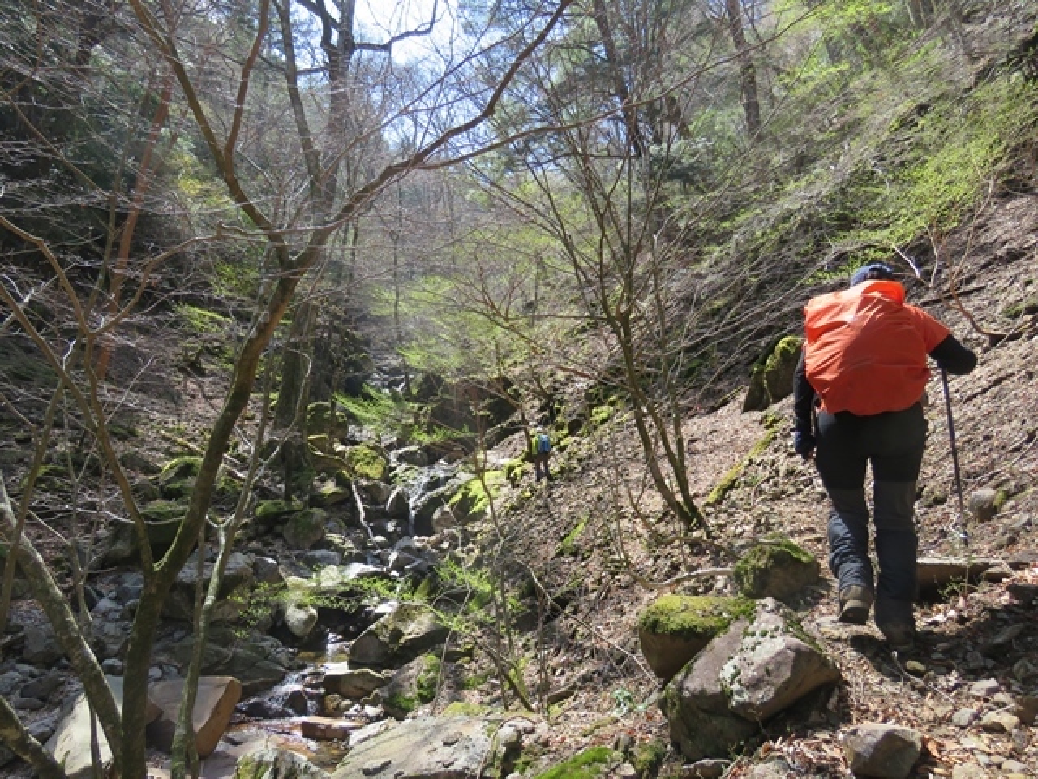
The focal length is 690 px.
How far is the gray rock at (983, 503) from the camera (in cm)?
379.7
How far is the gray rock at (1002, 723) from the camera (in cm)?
225.4
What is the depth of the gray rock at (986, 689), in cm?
242.6
